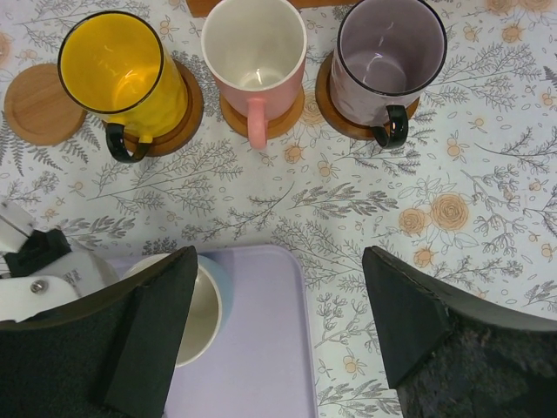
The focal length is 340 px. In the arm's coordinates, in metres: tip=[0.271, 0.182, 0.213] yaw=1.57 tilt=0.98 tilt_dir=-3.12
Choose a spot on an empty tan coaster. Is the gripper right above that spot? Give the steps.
Empty tan coaster: pixel (40, 103)
Spot straight below the gripper: (289, 251)
Error right in the picture ≈ -0.270 m
Error up in the picture ≈ 0.160 m
Picture right, in the arm's axes = (cos(yaw), sin(yaw)) = (cos(1.57), sin(1.57)) = (0.001, 1.000)
Picture up, in the arm's axes = (-sin(yaw), cos(yaw)) = (-1.000, 0.001)
Move = error right · picture right + error up · picture up = -0.270 · (0.001, 1.000) + 0.160 · (-1.000, 0.001) = (-0.160, -0.270) m
Goal = tip + move = (0.271, 0.182) + (-0.160, -0.270) = (0.111, -0.088) m
Distance to move = √((-0.160)² + (-0.270)²) = 0.314 m
Lined up (within 0.02 m)? 0.314 ≥ 0.02, so no
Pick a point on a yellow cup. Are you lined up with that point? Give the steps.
Yellow cup: pixel (113, 66)
Spot straight below the gripper: (289, 251)
Error right in the picture ≈ -0.169 m
Error up in the picture ≈ 0.178 m
Picture right, in the arm's axes = (cos(yaw), sin(yaw)) = (cos(1.57), sin(1.57)) = (0.001, 1.000)
Picture up, in the arm's axes = (-sin(yaw), cos(yaw)) = (-1.000, 0.001)
Move = error right · picture right + error up · picture up = -0.169 · (0.001, 1.000) + 0.178 · (-1.000, 0.001) = (-0.178, -0.169) m
Goal = tip + move = (0.271, 0.182) + (-0.178, -0.169) = (0.093, 0.013) m
Distance to move = √((-0.178)² + (-0.169)²) = 0.245 m
Lined up (within 0.02 m)? 0.245 ≥ 0.02, so no
